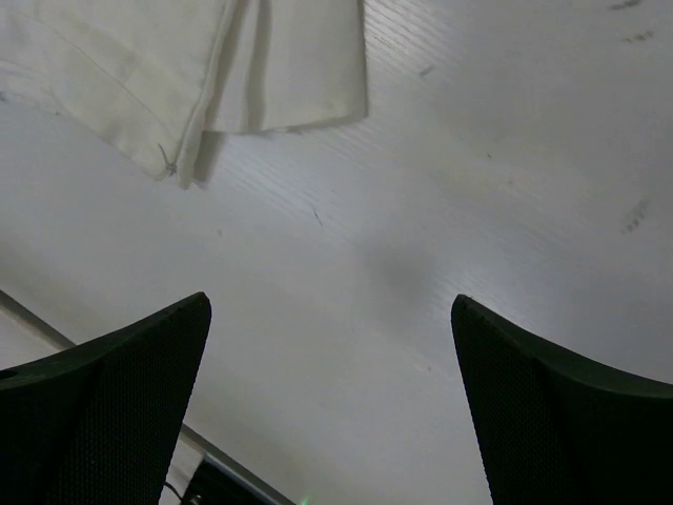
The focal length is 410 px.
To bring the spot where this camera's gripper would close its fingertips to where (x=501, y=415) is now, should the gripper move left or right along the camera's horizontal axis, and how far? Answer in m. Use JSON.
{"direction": "right", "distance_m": 0.044}

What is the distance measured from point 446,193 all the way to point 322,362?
0.469ft

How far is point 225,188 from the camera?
0.255 m

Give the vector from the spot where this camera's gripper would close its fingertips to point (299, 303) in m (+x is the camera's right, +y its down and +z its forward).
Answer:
(-0.024, 0.016, 0.119)

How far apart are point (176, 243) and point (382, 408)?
0.181 metres

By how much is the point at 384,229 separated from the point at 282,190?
0.064 meters

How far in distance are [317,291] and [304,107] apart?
4.33 inches

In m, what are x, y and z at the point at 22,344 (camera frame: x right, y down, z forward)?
(-0.310, 0.091, 0.391)

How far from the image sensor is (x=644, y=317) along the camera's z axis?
20.0 centimetres

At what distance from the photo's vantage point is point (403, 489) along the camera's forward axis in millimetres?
298

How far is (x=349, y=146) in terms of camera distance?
0.219m

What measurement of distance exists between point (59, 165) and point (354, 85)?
0.760 ft

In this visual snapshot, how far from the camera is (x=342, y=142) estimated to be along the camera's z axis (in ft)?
0.719

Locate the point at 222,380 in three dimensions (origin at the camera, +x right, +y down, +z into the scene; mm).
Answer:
(-97, 102, 322)

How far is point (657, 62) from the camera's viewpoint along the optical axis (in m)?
0.164

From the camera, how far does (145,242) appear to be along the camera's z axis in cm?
29.5

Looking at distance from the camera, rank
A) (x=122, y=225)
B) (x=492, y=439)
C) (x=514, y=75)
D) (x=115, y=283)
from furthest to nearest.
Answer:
(x=115, y=283), (x=122, y=225), (x=514, y=75), (x=492, y=439)

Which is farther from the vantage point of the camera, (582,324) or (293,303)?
(293,303)

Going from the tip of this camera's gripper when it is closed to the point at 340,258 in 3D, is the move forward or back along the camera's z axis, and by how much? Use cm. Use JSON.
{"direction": "forward", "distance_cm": 9.6}

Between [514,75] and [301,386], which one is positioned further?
[301,386]

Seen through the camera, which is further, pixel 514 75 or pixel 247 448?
pixel 247 448

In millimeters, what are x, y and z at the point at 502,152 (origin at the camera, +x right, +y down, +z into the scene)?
(74, -46, 195)

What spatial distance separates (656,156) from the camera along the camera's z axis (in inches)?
6.89

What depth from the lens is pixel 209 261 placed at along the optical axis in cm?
28.1

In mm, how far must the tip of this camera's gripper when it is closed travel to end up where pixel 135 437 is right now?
73

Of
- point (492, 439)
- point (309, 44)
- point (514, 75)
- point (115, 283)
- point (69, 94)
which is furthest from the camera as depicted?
point (115, 283)

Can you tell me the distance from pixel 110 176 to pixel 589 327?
0.310 meters
